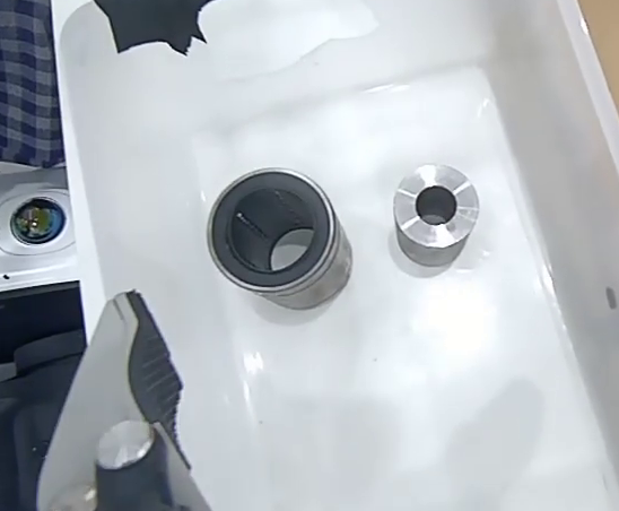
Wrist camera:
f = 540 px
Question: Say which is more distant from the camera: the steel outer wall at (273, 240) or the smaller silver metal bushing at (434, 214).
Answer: The farther one is the steel outer wall.

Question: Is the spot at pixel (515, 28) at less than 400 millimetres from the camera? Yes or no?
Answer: Yes

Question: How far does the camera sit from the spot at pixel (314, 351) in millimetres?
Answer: 282 millimetres or so.

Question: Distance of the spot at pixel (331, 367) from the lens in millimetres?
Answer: About 278 millimetres.

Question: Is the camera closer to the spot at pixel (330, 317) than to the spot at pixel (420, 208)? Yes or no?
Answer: No

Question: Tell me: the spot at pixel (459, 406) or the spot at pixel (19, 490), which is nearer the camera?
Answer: The spot at pixel (459, 406) is closer to the camera.

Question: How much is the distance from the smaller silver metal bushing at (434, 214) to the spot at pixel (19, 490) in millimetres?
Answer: Roughly 565 millimetres.

